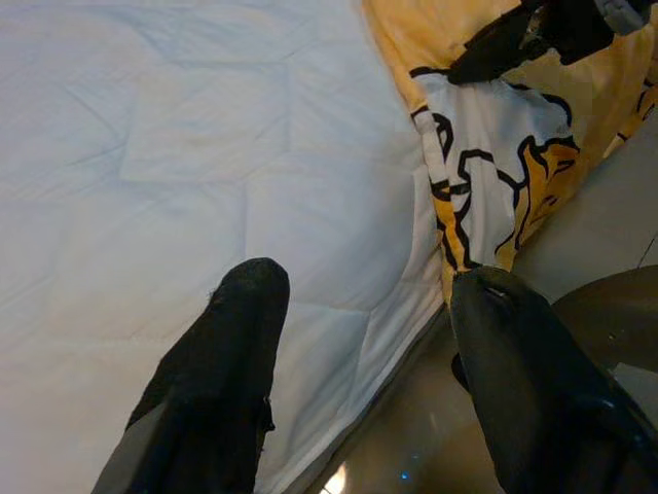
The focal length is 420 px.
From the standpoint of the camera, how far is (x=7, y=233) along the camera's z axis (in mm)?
268

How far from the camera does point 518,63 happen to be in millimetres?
291

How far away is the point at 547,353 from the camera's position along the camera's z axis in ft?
0.22

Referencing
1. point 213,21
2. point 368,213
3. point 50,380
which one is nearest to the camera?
point 50,380

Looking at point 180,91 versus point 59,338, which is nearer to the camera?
point 59,338

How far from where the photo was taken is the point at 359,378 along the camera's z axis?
0.965 feet

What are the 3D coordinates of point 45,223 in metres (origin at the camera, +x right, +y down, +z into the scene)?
(-0.186, -0.017, 0.269)

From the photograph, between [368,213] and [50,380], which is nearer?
[50,380]

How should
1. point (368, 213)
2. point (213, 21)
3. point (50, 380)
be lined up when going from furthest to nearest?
point (213, 21) > point (368, 213) > point (50, 380)

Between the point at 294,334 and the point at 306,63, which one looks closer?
the point at 294,334

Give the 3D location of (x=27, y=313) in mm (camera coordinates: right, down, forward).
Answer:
(-179, 37, 244)

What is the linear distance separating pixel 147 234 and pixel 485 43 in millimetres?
252

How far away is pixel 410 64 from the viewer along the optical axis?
310mm

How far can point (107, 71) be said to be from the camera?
0.33 meters

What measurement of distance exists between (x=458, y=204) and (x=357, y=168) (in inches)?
3.05

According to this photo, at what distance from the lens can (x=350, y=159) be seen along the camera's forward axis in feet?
0.95

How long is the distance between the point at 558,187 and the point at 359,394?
29.7cm

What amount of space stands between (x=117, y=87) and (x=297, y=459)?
300 millimetres

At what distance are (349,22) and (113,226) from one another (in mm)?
236

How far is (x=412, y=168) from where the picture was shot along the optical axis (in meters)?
0.30

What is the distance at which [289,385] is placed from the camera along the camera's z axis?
254 millimetres

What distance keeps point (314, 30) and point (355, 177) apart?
137 millimetres

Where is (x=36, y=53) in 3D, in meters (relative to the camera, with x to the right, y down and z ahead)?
(-0.244, -0.161, 0.342)
